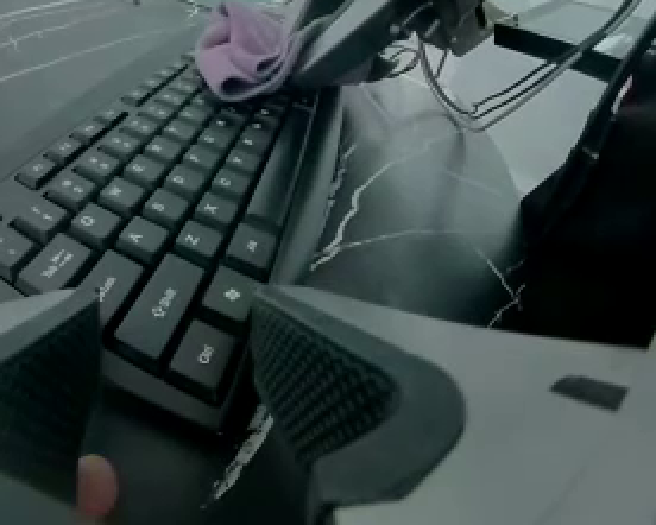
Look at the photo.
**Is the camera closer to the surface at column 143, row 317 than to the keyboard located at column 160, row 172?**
Yes.

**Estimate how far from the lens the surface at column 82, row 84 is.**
About 19.9 cm.

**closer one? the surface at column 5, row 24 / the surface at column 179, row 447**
The surface at column 179, row 447.

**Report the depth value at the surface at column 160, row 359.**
About 10.5 cm.

